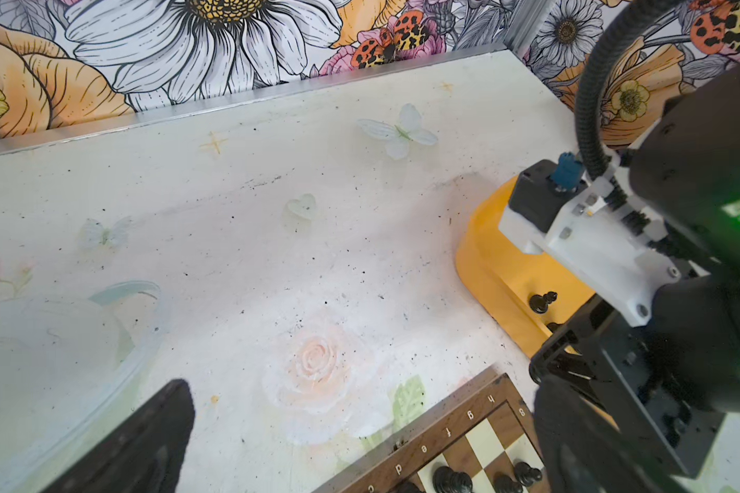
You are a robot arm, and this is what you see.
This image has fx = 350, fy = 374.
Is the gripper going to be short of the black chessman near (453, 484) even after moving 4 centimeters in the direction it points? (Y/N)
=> Y
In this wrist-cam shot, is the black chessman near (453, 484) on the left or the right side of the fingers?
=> right
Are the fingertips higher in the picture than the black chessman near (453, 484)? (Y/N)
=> Y
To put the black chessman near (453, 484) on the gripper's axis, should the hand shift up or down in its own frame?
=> down
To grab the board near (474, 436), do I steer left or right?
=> right
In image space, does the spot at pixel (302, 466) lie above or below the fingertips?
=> below
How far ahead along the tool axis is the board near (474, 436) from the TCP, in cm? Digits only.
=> 12.3
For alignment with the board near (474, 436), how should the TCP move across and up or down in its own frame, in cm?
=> right 9.6 and down 21.9
